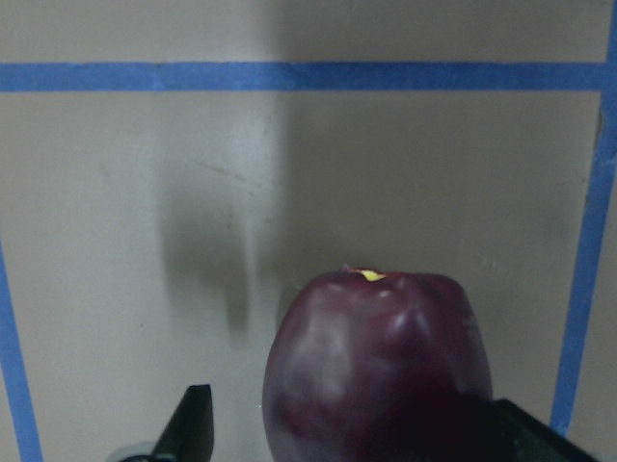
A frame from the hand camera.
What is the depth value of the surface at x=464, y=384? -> 15.4 cm
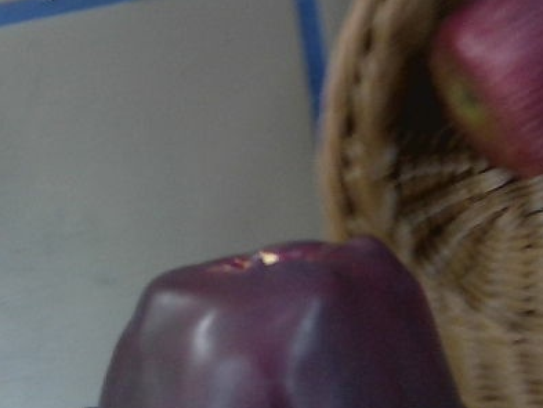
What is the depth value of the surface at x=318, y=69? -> 28.5 cm
